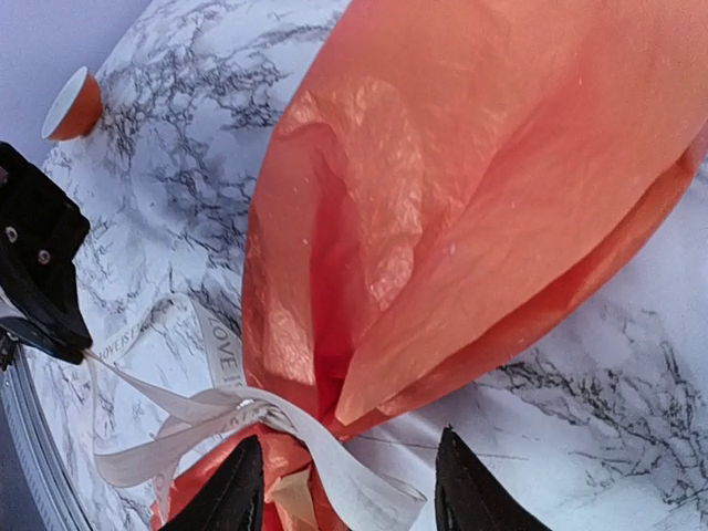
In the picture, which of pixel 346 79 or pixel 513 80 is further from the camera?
pixel 346 79

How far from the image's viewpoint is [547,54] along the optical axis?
124 mm

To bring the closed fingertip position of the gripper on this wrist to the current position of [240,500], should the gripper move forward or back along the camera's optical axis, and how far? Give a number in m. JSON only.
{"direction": "back", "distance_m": 0.023}

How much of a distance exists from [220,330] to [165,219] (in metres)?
0.119

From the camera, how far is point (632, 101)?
82 mm

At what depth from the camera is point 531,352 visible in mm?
151

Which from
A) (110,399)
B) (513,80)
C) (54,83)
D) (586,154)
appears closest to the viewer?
(586,154)

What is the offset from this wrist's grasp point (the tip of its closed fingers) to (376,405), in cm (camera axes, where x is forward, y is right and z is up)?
(2.6, 0.9, 0.5)

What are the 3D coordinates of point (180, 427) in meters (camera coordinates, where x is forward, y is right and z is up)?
(0.155, -0.076, -0.076)

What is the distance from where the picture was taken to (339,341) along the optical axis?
0.158 m

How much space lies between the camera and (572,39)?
112 mm

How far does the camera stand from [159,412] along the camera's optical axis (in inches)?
9.13

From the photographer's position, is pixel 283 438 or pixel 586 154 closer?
pixel 586 154

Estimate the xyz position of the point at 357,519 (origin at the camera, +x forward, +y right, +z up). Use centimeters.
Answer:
(10.9, 0.4, -8.7)

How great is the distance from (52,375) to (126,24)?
635 millimetres

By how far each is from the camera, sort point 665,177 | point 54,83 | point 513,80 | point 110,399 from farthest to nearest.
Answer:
point 54,83 > point 110,399 > point 513,80 > point 665,177

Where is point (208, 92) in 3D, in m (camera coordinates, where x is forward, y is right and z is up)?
(0.316, -0.126, 0.158)

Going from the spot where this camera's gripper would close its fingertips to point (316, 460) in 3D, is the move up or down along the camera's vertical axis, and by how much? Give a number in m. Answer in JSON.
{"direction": "down", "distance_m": 0.023}

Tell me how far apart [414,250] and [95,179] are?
399mm

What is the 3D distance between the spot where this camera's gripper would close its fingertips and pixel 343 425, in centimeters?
3.7

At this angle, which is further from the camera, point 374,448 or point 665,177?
point 374,448

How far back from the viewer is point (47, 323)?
98mm

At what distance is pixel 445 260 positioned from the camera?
0.390 ft

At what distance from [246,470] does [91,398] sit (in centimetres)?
29.2

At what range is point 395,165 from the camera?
16.3cm

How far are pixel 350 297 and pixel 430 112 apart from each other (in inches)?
3.46
